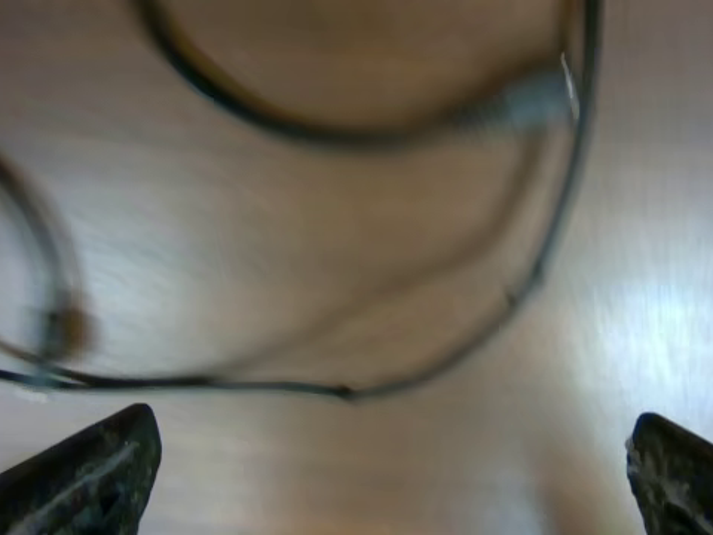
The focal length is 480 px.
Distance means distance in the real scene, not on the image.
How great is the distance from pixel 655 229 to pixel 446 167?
81 millimetres

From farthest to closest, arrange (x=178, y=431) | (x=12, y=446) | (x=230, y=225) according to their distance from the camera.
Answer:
(x=12, y=446) → (x=178, y=431) → (x=230, y=225)

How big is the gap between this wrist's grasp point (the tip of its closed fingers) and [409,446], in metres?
0.17

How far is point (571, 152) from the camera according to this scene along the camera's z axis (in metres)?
0.16

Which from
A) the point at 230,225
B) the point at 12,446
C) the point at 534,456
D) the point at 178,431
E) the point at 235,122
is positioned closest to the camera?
the point at 235,122

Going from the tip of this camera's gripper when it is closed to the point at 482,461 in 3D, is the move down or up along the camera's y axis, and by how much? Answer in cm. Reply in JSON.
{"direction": "down", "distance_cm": 6.6}

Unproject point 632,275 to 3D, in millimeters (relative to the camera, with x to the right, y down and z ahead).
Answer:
(107, 3, 177)

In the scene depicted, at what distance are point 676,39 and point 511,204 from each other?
7.0 centimetres

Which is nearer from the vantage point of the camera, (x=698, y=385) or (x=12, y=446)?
(x=698, y=385)

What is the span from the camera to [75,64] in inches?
6.81

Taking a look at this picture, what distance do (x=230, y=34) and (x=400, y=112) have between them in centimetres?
6.0

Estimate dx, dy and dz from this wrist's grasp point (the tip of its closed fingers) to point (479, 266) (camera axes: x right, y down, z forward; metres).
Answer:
(0.040, -0.035, 0.092)

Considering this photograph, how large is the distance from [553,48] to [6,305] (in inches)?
10.13

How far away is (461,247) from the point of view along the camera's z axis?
0.18 meters

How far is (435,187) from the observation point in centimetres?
17.3

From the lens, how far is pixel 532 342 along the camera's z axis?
201 millimetres

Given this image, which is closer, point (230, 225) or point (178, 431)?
point (230, 225)

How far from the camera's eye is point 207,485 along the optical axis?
11.54 inches

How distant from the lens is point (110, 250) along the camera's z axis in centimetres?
21.2

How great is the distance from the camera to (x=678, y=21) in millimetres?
133

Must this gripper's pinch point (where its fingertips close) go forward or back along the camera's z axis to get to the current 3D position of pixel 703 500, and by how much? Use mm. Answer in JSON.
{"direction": "back", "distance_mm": 25}

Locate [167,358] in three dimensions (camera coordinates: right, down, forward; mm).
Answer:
(-90, 44, 241)

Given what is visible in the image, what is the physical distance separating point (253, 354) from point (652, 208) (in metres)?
0.18

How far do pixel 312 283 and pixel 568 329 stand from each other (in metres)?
0.11

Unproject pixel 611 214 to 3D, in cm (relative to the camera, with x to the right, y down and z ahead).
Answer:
(9.2, -1.9, 16.7)

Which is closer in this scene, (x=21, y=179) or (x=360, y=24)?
(x=360, y=24)

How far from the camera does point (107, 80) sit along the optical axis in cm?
17.4
